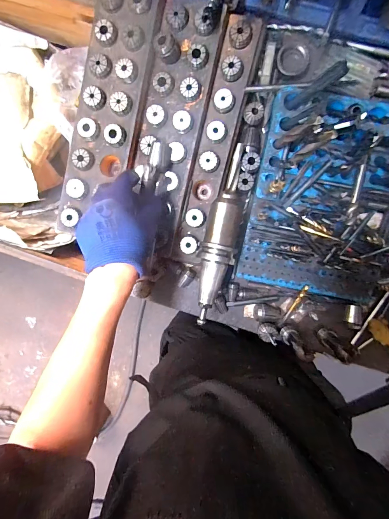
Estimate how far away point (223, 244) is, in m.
0.420
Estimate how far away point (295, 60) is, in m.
0.434
